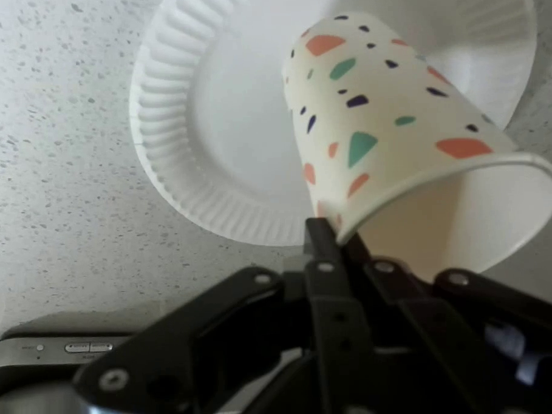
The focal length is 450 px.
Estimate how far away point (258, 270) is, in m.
0.122
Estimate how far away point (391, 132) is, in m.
0.148
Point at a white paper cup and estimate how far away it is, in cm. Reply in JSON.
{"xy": [370, 135], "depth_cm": 15.2}
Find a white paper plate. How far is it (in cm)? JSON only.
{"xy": [208, 112], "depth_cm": 25.2}
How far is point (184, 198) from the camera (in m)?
0.295
